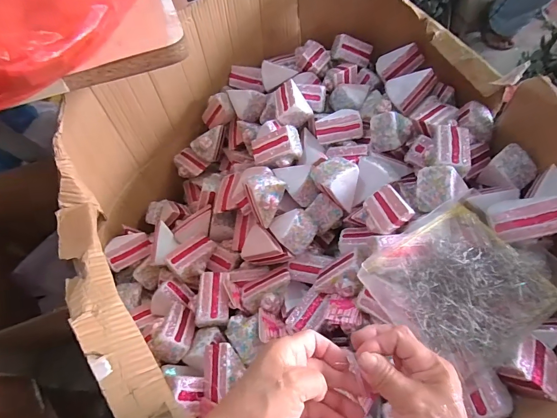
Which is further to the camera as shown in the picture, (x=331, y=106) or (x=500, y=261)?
(x=331, y=106)

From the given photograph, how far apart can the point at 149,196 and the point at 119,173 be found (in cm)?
10.9

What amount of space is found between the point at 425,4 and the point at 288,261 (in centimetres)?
143.7

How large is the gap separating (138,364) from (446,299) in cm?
36.4

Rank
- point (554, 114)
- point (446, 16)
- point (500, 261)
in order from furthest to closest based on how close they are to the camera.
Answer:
point (446, 16) > point (554, 114) > point (500, 261)

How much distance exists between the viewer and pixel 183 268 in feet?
2.008

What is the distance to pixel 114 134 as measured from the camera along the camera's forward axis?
708mm

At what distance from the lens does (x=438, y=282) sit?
17.05 inches

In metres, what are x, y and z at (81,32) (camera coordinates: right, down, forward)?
(-0.243, -0.217, 0.428)

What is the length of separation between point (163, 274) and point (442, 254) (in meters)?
0.502

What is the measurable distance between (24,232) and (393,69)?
959mm

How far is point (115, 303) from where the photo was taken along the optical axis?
417 millimetres

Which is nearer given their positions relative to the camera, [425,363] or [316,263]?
[425,363]

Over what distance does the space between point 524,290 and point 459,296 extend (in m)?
0.077

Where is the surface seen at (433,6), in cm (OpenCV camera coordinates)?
(66.5, -87.0, 148.7)

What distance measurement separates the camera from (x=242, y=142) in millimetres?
766

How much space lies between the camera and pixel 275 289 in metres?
0.549

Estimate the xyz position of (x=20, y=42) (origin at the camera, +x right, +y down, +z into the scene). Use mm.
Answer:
(-280, -180, 378)

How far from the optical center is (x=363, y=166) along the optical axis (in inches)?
22.83

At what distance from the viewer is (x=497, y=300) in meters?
0.420

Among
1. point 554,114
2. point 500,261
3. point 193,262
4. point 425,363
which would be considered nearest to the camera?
point 425,363

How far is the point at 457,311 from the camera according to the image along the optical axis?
0.415 metres

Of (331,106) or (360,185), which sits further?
(331,106)
